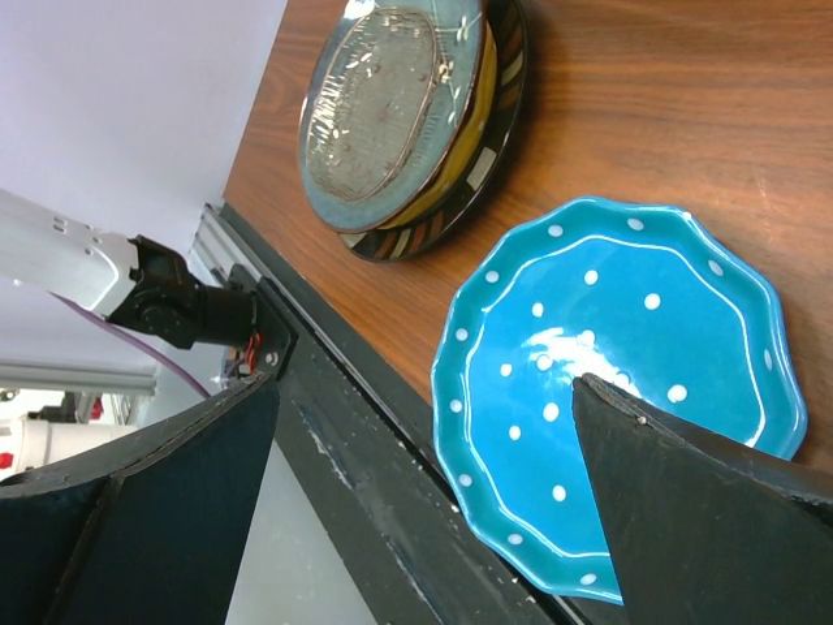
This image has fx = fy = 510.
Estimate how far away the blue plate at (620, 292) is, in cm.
26.2
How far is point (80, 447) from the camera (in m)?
0.742
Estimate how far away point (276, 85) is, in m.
0.666
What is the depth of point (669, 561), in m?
0.090
